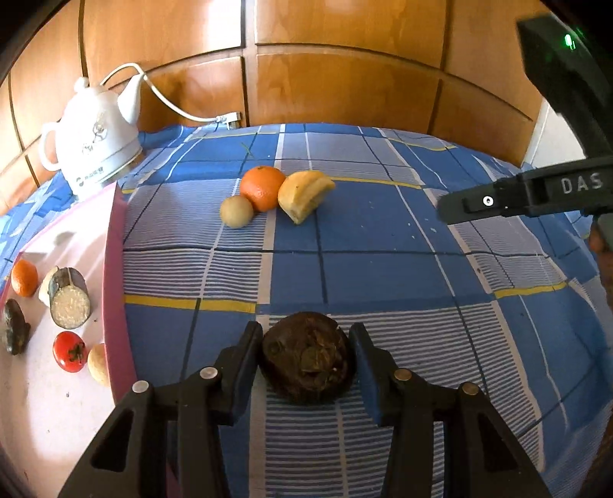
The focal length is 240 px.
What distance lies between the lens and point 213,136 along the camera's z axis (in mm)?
332

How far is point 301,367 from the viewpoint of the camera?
9.2cm

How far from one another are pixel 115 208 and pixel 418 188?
318 millimetres

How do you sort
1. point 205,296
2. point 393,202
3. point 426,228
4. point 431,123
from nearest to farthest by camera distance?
point 205,296 → point 426,228 → point 393,202 → point 431,123

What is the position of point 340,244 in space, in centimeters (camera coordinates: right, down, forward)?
(2.6, -1.7, 17.4)

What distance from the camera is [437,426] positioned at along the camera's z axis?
0.299ft

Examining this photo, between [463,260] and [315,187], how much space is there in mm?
139

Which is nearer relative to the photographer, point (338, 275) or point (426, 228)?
point (338, 275)

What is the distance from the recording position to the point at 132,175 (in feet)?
0.84

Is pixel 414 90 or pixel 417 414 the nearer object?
pixel 417 414

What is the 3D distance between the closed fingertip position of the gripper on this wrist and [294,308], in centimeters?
1.3

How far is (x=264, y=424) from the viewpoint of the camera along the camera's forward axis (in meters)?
0.09

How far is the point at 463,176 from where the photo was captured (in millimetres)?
283

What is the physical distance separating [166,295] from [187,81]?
0.42 meters

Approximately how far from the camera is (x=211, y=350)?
113 mm

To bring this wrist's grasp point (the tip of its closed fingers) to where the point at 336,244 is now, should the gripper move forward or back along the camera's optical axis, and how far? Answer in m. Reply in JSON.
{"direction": "forward", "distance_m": 0.043}

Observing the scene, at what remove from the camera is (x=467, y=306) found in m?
0.14

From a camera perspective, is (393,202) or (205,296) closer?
(205,296)

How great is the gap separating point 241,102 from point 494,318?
1.607 ft

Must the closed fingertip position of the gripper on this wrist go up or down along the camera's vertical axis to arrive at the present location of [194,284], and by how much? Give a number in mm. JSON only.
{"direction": "up", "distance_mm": 24}

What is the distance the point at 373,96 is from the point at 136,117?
0.42m

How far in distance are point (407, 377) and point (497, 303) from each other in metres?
0.14

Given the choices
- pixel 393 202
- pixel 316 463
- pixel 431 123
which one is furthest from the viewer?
pixel 431 123

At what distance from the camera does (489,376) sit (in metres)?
0.10

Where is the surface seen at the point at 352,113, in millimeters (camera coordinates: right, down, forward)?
(93, -301, 384)

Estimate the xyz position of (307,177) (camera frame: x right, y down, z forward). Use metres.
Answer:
(0.002, -0.068, 0.169)

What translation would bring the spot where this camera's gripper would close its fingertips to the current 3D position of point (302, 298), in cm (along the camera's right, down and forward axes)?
(-0.1, -1.6, 1.0)
